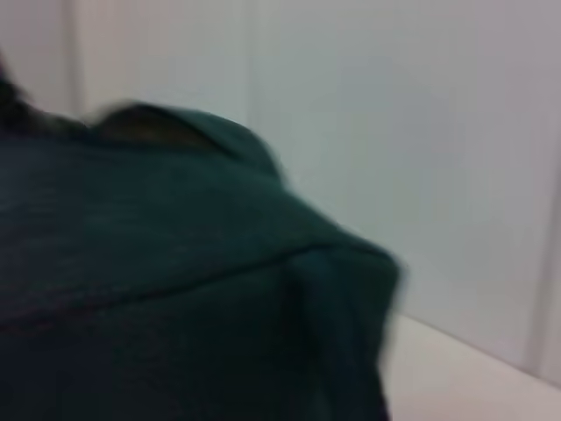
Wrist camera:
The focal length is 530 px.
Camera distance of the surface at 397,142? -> 42.6 centimeters
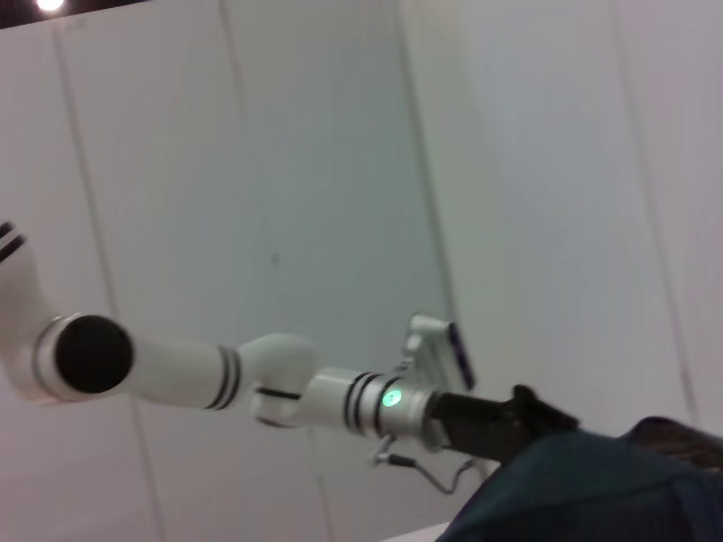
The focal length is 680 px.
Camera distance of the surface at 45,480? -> 146.4 centimeters
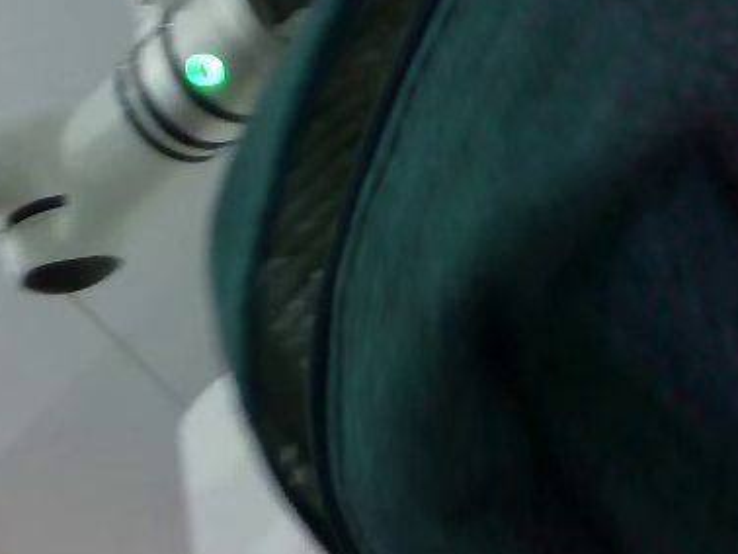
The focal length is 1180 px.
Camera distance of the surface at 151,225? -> 139.9 centimeters
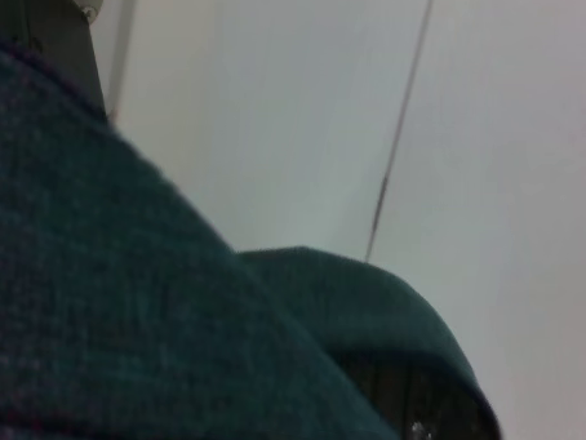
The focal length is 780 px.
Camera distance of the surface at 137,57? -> 101.1 centimeters
